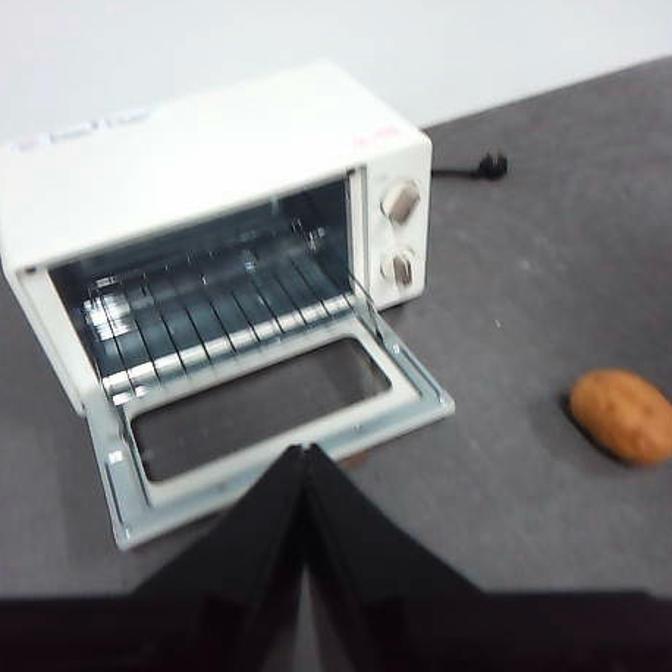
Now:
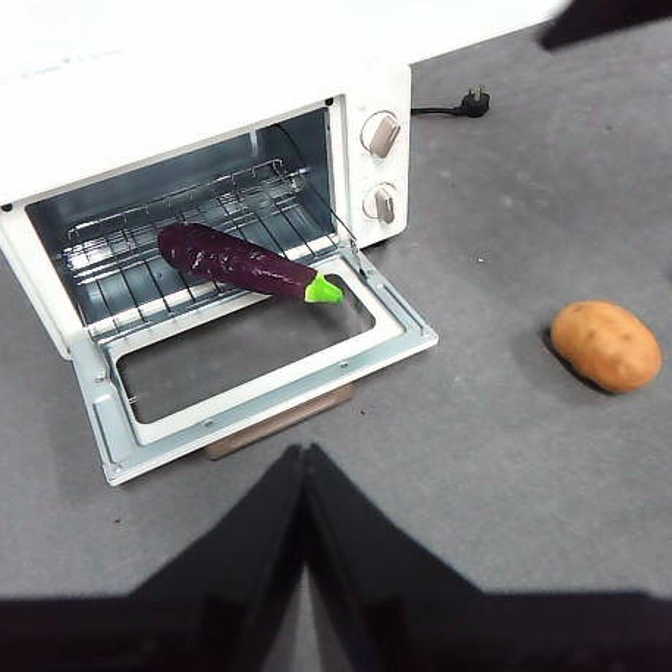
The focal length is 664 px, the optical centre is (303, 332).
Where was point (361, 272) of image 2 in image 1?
[377, 333]
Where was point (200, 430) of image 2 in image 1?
[212, 493]
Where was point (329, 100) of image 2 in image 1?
[350, 171]
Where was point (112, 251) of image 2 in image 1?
[130, 307]
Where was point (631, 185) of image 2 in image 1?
[649, 252]
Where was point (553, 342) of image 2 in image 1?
[572, 412]
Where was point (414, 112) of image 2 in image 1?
[432, 176]
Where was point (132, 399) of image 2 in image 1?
[144, 457]
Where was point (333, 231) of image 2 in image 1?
[350, 290]
